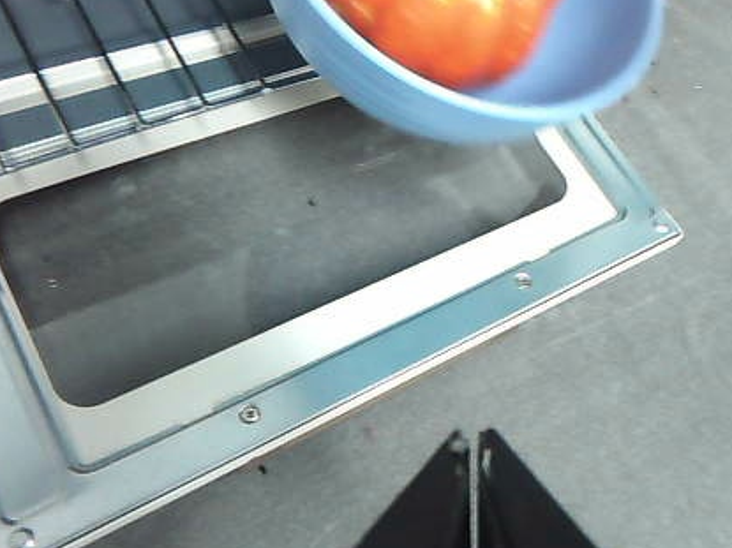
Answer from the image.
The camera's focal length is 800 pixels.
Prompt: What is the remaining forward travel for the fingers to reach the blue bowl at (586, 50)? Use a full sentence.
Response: Along the gripper's pointing direction, the blue bowl at (586, 50) lies ahead of the fingertips by 19.4 centimeters.

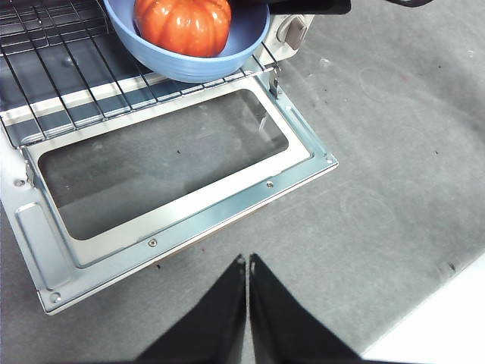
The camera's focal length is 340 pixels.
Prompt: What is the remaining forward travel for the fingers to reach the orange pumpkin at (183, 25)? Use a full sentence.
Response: Along the gripper's pointing direction, the orange pumpkin at (183, 25) lies ahead of the fingertips by 19.5 centimeters.

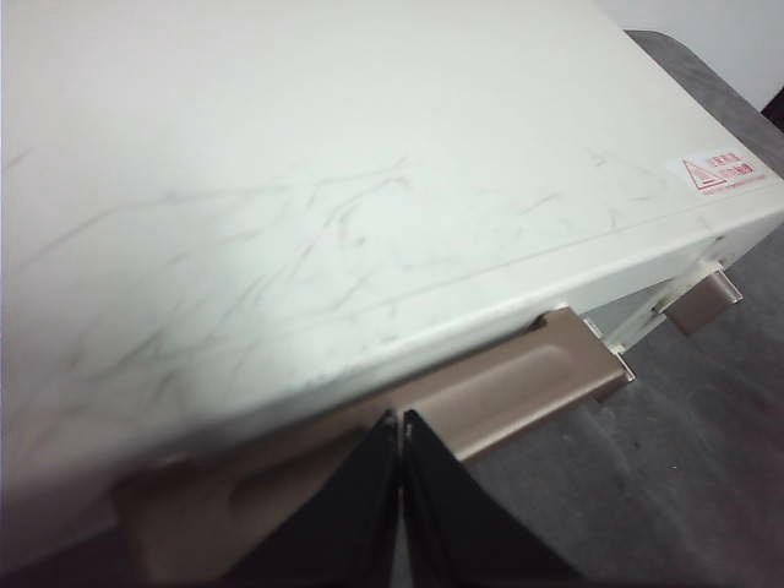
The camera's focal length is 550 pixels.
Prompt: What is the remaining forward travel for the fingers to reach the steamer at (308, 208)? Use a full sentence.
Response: Along the gripper's pointing direction, the steamer at (308, 208) lies ahead of the fingertips by 4.2 centimeters.

